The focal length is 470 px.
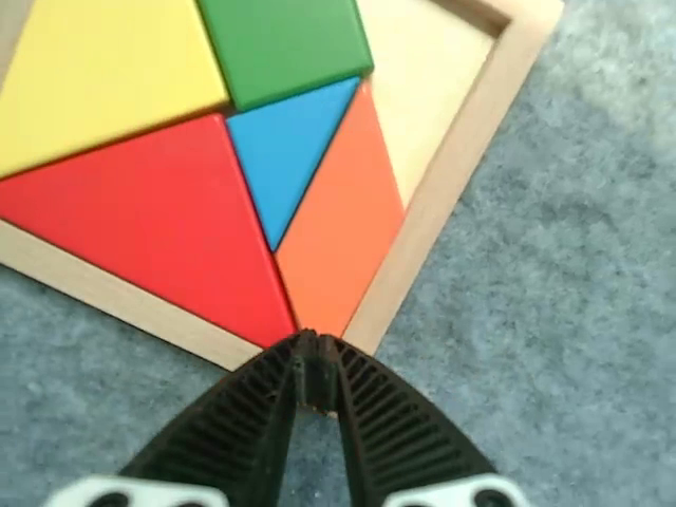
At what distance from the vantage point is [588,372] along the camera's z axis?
140mm

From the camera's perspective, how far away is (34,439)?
0.140 m

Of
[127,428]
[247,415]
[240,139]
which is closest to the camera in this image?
[247,415]

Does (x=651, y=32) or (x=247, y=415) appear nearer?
(x=247, y=415)

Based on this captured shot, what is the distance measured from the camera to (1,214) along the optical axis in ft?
0.395

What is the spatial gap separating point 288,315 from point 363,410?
0.127ft

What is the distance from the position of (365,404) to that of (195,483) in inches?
1.41

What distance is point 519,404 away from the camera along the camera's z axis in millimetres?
141

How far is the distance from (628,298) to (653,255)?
0.014 meters

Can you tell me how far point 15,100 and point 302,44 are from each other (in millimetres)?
71

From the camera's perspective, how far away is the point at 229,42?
113 mm

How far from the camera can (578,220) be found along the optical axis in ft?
0.436

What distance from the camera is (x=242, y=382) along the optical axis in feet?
0.332

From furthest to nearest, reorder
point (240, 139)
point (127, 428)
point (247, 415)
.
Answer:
1. point (127, 428)
2. point (240, 139)
3. point (247, 415)

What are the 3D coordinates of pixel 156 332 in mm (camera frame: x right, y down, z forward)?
(-51, 21, 127)

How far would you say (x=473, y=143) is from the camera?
4.74 inches

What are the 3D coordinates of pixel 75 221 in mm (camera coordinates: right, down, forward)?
(-69, -8, 121)

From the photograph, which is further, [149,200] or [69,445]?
[69,445]

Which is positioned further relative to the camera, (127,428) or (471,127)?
(127,428)

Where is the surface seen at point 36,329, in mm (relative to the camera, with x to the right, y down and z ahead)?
(-89, 21, 135)

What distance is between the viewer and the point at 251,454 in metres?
0.084

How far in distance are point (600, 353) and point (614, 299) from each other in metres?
0.016

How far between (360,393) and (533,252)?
0.218ft
